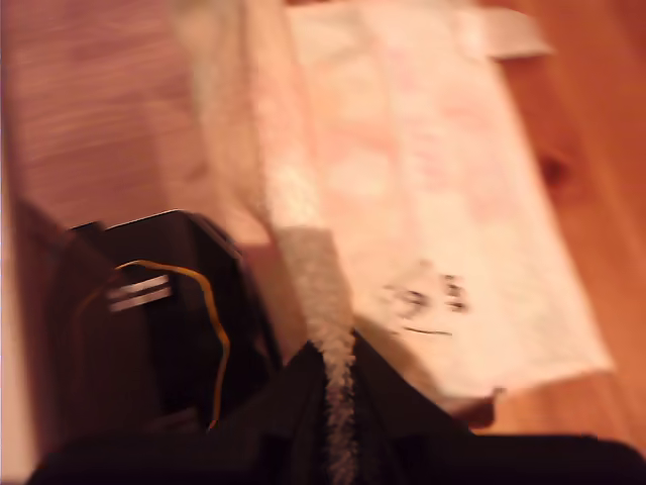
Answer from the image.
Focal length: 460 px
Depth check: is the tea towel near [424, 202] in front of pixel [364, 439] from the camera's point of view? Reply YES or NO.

NO.

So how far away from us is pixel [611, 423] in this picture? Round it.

The camera is 21 cm from pixel [611, 423].

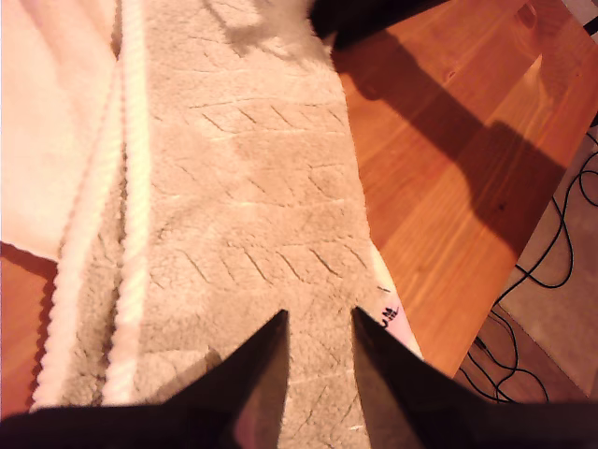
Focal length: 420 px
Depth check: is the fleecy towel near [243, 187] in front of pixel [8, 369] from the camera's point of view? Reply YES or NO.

NO.

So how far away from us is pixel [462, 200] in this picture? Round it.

The camera is 31 cm from pixel [462, 200].

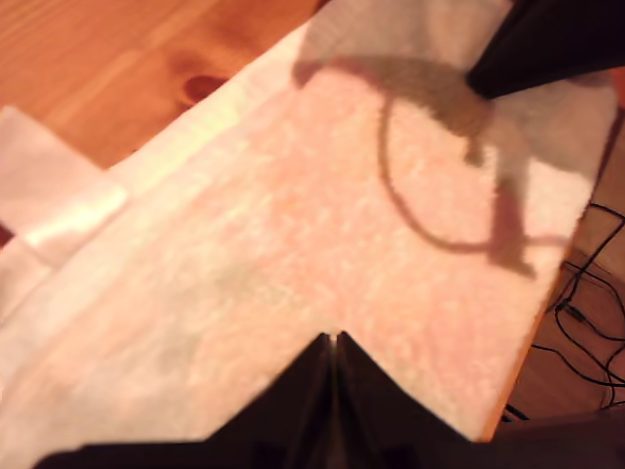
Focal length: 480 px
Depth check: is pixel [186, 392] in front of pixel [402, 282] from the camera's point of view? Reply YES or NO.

YES.

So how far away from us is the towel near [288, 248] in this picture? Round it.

The camera is 15 cm from the towel near [288, 248].

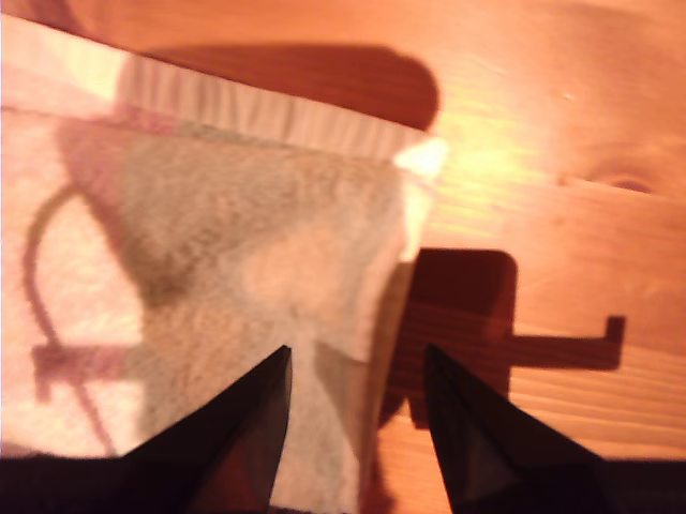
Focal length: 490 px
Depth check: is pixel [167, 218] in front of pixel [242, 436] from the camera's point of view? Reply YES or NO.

NO.

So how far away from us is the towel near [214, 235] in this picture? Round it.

The camera is 16 cm from the towel near [214, 235].

